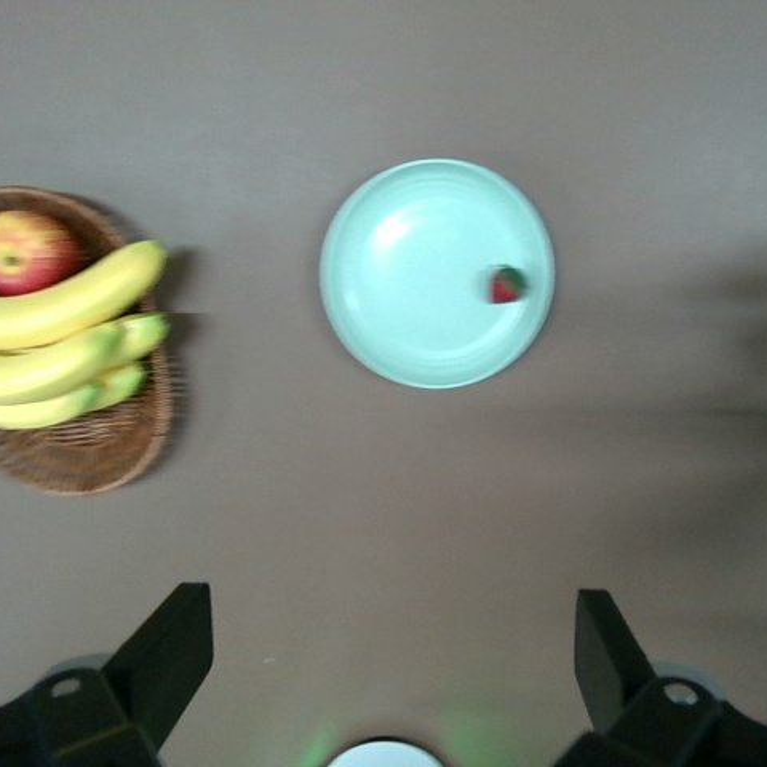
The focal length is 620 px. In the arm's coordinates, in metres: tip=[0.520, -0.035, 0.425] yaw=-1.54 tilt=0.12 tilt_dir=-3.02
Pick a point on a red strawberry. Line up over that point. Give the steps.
Red strawberry: at (508, 283)
Where the gripper would land: (417, 365)
Offset right in the picture ≈ 0.081 m
Offset up in the picture ≈ 0.074 m
Picture right, in the arm's axes = (cos(yaw), sin(yaw)) = (cos(-1.54), sin(-1.54)) = (0.031, -1.000)
Picture up, in the arm's axes = (-sin(yaw), cos(yaw)) = (1.000, 0.031)
Move = offset right × picture right + offset up × picture up = 0.081 × (0.031, -1.000) + 0.074 × (1.000, 0.031) = (0.077, -0.079) m
Goal = tip + move = (0.520, -0.035) + (0.077, -0.079) = (0.597, -0.114) m
Length of the move = √(0.077² + (-0.079)²) = 0.110 m
Lined up before the move (within 0.02 m)? 0.110 ≥ 0.02, so no
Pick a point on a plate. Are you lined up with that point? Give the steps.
Plate: at (419, 240)
Where the gripper would land: (417, 365)
Offset right in the picture ≈ 0.004 m
Offset up in the picture ≈ 0.112 m
Picture right, in the arm's axes = (cos(yaw), sin(yaw)) = (cos(-1.54), sin(-1.54)) = (0.031, -1.000)
Picture up, in the arm's axes = (-sin(yaw), cos(yaw)) = (1.000, 0.031)
Move = offset right × picture right + offset up × picture up = 0.004 × (0.031, -1.000) + 0.112 × (1.000, 0.031) = (0.112, -0.001) m
Goal = tip + move = (0.520, -0.035) + (0.112, -0.001) = (0.632, -0.036) m
Length of the move = √(0.112² + (-0.001)²) = 0.112 m
Lined up (within 0.02 m)? 0.112 ≥ 0.02, so no
